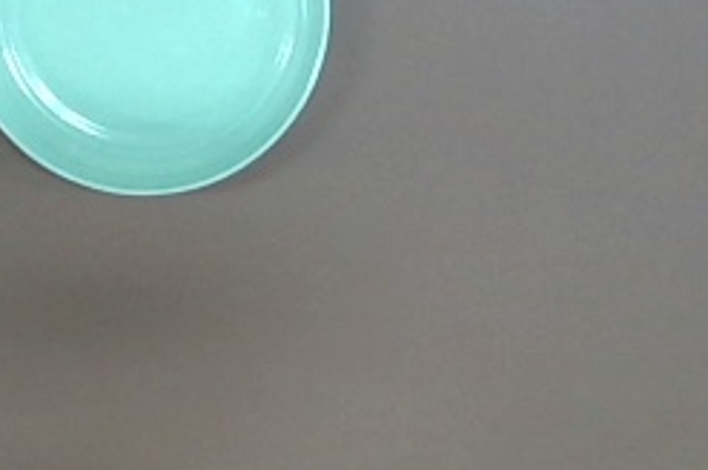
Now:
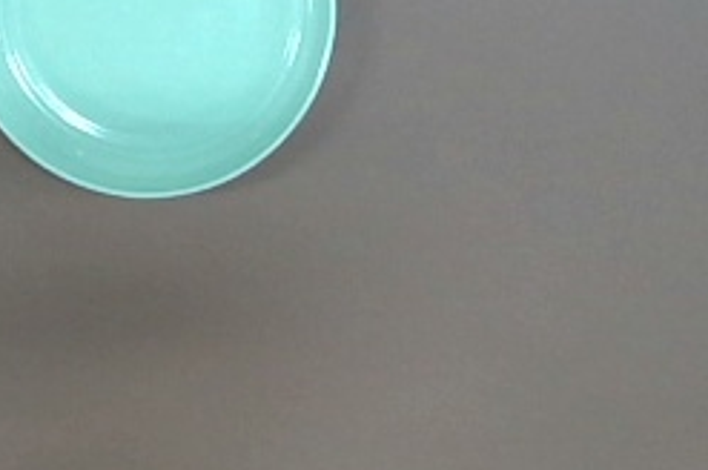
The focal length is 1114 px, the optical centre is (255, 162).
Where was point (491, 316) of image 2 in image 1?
[466, 325]
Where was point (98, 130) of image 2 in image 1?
[92, 127]
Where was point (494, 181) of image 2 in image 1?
[475, 194]
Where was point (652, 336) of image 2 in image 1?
[621, 351]
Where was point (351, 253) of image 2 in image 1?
[332, 258]
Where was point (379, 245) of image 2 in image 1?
[360, 251]
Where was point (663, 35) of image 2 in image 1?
[645, 59]
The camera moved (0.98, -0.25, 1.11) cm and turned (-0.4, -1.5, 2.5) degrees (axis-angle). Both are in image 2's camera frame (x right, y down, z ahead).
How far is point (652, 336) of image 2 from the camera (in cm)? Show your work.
In image 1: (621, 351)
Lens distortion: small
Corrected for the turn = (621, 351) rotated by (0.4, 1.5, -2.5) degrees = (661, 328)
Disparity in x = 661 - 652 = 9 px, too small to triangulate
Depth ≈ 62.5 cm
